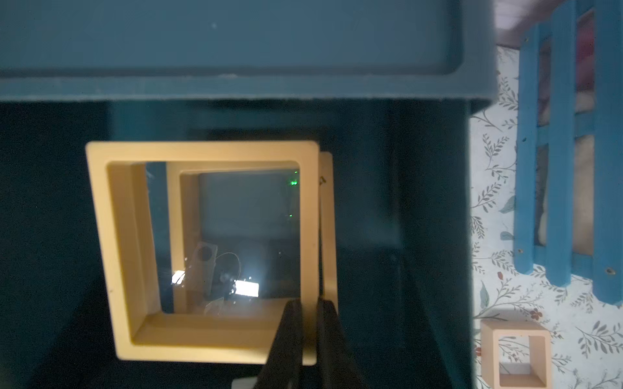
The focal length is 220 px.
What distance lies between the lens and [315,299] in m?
0.10

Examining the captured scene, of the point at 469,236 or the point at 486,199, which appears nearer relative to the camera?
the point at 469,236

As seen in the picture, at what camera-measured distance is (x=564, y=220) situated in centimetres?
23.2

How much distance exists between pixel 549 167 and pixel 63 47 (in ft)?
1.31

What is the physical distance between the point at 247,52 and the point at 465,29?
68mm

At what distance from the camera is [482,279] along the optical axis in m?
0.28

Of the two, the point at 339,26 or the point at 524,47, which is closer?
the point at 339,26

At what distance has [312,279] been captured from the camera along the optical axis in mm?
94

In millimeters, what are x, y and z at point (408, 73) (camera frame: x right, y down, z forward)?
(32, -35, 70)

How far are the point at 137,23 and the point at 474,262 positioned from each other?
0.37 metres

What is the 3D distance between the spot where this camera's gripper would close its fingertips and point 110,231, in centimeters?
9.8

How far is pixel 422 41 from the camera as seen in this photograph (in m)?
0.07

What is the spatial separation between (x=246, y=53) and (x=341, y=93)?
0.03m

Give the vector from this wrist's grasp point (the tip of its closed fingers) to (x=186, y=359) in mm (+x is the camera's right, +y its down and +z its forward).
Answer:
(-60, 26, 10)

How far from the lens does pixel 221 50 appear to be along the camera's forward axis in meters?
0.07

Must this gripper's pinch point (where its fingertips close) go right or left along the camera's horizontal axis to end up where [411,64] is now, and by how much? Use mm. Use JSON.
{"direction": "right", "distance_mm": 32}

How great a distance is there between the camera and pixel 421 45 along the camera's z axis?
0.229 ft

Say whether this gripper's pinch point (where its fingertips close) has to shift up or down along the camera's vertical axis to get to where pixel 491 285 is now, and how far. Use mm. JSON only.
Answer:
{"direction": "down", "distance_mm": 65}

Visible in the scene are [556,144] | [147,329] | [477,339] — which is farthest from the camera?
[477,339]

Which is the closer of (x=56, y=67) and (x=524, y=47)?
(x=56, y=67)

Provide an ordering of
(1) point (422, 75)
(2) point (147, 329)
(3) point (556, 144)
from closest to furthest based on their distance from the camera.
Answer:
(1) point (422, 75) → (2) point (147, 329) → (3) point (556, 144)

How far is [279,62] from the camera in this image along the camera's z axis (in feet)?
0.23

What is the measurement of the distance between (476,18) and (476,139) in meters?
0.28

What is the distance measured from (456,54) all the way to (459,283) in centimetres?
7.5

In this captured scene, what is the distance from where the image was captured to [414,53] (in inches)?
2.75

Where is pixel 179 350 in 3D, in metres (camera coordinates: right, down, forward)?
(-0.063, 0.073, 0.106)

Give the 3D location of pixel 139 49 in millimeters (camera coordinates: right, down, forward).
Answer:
(-55, -43, 70)
